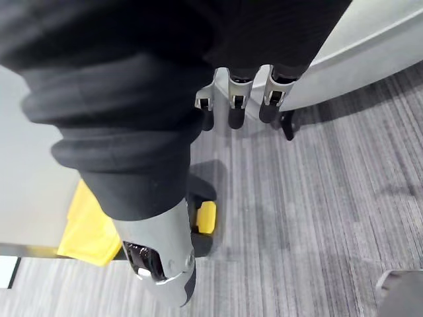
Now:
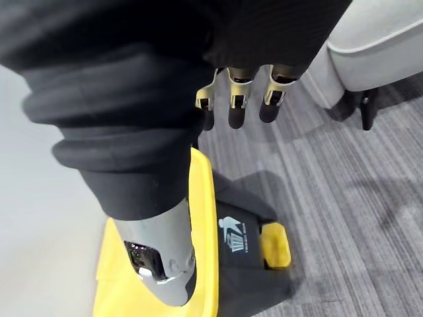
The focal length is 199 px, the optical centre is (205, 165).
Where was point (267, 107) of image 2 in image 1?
on the gripper
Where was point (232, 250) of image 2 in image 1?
hidden
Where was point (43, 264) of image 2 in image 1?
[32, 207]
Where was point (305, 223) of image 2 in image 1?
[231, 205]
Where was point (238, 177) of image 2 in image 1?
[199, 162]
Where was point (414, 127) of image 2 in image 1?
[319, 144]
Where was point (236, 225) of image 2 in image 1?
hidden
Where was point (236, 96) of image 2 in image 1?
on the gripper
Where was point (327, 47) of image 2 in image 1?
hidden
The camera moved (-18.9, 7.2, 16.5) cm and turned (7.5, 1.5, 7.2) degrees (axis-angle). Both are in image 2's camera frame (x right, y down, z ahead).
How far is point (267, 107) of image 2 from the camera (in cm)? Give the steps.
Match in image 1: it moves with the camera, so can't triangulate
Depth by eye: about 16.6 cm
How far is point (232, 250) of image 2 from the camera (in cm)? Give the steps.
Match in image 1: hidden, so can't triangulate
Depth by eye: about 36.9 cm
